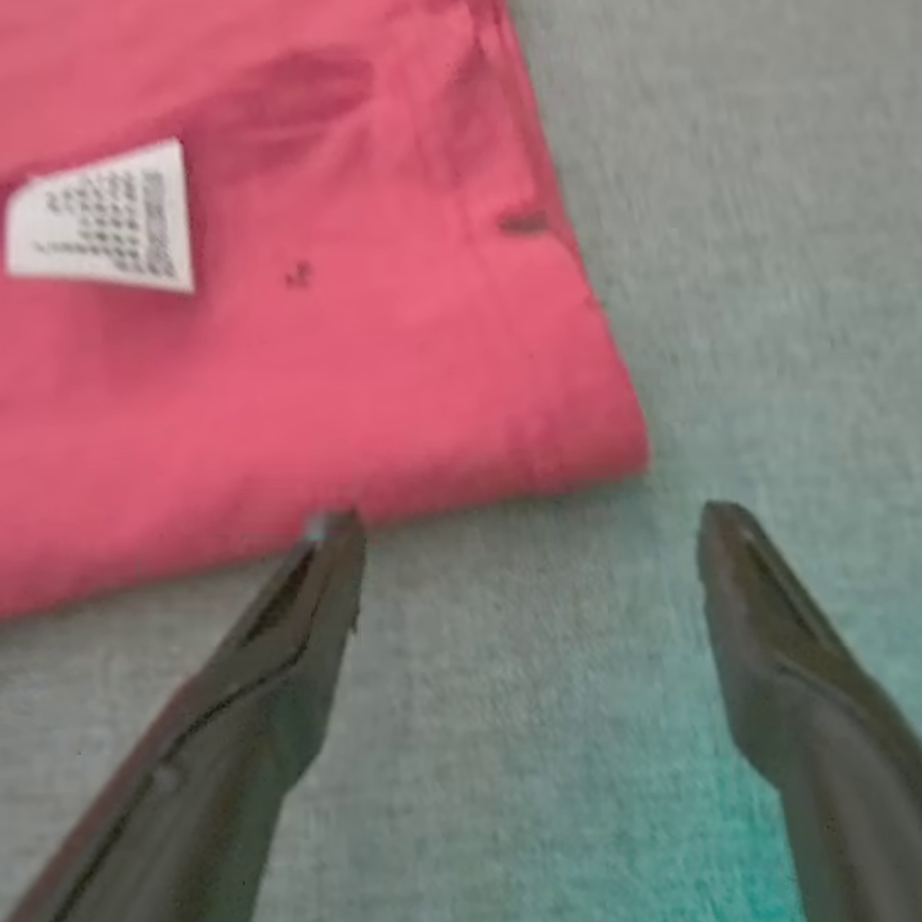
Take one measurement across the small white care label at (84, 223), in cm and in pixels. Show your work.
True size ~ 2.7 cm
Edges: (6, 230), (187, 216)
Apparent size = sqrt((187 - 6)**2 + (230 - 216)**2) = 182 px
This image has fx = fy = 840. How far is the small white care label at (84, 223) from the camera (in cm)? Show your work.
Distance from the camera = focal length * true size / apparent size = 840 * 2.7 / 182 = 12.5 cm
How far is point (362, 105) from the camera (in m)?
0.157
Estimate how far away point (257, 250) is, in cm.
14.3
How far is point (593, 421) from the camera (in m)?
0.120
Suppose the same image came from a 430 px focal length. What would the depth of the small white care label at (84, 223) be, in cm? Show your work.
Distance from the camera = focal length * true size / apparent size = 430 * 2.7 / 182 = 6.4 cm
